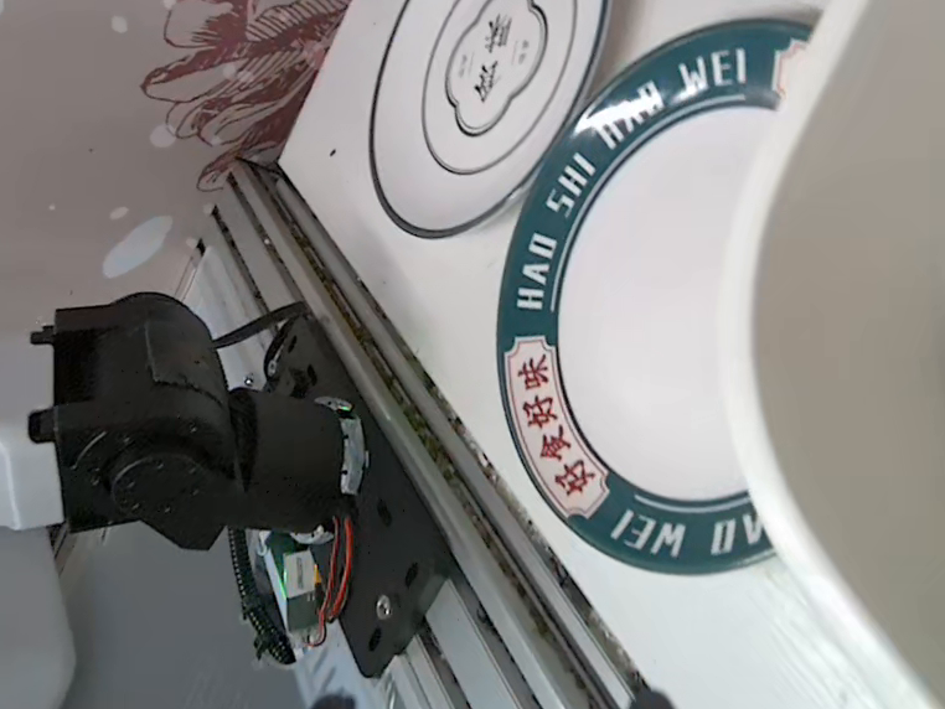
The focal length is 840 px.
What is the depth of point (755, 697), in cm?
25.2
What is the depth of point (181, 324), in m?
0.382
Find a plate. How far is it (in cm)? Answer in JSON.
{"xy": [612, 270], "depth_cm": 33.6}
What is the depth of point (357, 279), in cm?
50.0
